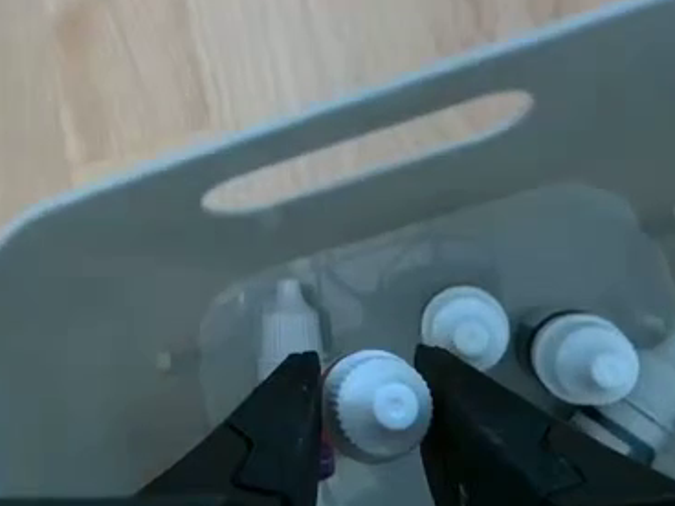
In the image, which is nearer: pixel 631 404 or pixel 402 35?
pixel 631 404

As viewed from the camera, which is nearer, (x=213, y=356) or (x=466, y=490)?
(x=466, y=490)

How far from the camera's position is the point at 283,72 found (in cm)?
16.6

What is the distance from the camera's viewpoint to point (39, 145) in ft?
0.58

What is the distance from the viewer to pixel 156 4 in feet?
0.57

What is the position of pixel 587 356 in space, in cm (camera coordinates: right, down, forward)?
(5.1, 2.1, 12.4)

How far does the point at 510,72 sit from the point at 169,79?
0.12 m

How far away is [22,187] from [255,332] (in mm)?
87

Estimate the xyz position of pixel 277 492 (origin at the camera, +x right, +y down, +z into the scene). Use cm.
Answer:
(-0.6, 2.4, 6.0)

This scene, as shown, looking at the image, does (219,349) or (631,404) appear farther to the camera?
(219,349)

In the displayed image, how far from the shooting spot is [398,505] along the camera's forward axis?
0.480ft

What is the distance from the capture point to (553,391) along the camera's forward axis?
0.424ft

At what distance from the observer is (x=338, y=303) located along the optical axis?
15.4 cm

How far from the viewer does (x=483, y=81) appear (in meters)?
0.09

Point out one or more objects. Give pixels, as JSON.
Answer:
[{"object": "tray", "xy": [83, 274]}]

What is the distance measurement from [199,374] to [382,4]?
0.366ft

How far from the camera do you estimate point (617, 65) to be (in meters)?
0.09
